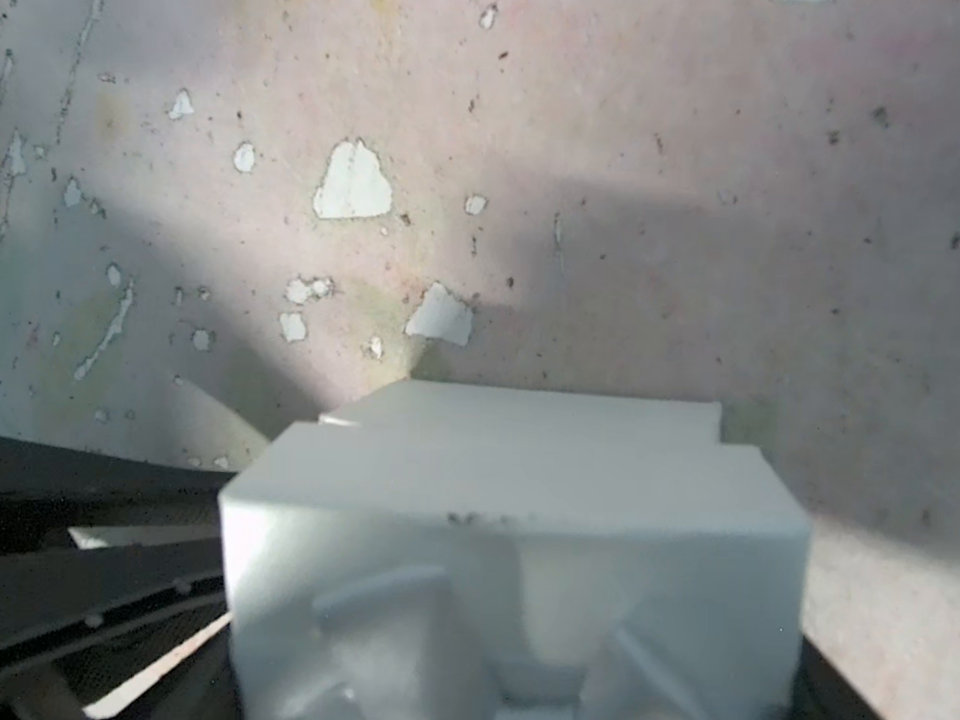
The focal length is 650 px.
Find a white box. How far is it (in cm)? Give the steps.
Location: (516, 599)
Opposite edges: (231, 608), (799, 608)
Size in pixels = 799 − 231 = 568 px
True size ≈ 6.4 cm
Depth = focal length × true size ÷ size in pixels = 650 × 6.4 ÷ 568 = 7.3 cm
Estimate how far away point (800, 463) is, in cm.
12.4
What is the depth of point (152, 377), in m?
0.186
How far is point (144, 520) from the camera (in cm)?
14.7
